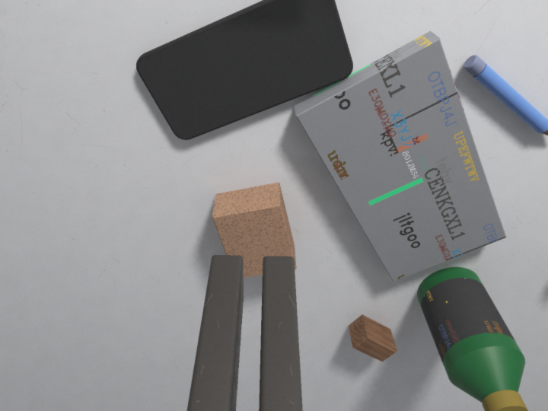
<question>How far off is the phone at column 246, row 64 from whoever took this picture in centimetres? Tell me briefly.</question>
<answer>29.6 cm, roughly.</answer>
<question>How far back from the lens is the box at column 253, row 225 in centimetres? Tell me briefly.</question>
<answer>Roughly 34.5 cm from the viewpoint.</answer>
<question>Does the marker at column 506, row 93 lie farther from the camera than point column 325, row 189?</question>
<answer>no</answer>
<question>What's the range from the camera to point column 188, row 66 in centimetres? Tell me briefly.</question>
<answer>29.6 cm, roughly.</answer>
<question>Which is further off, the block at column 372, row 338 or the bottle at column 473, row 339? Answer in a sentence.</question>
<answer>The block is deeper.</answer>
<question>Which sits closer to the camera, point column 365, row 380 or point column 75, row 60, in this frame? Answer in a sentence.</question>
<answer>That's point column 75, row 60.</answer>
